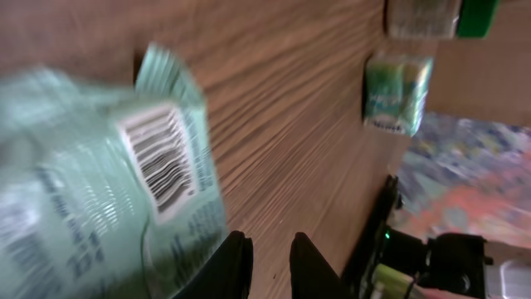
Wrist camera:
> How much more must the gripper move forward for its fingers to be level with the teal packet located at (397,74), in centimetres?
About 16.9 centimetres along the axis.
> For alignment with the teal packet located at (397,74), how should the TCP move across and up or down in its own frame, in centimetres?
It's 11.5 centimetres right and 2.9 centimetres up in the gripper's frame.
